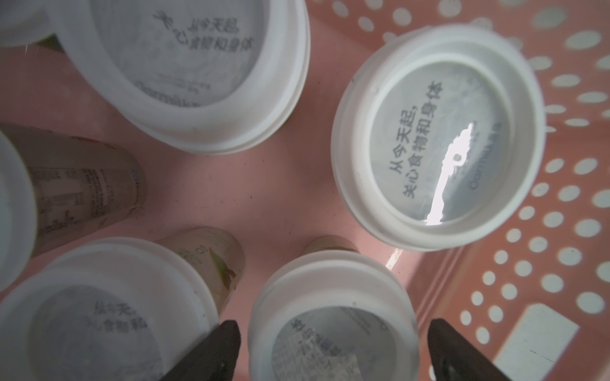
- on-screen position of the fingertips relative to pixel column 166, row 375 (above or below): Above
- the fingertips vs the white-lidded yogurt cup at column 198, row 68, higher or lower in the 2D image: Lower
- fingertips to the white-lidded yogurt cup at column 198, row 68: Left 1.6 inches / up 3.7 inches / forward 0.7 inches
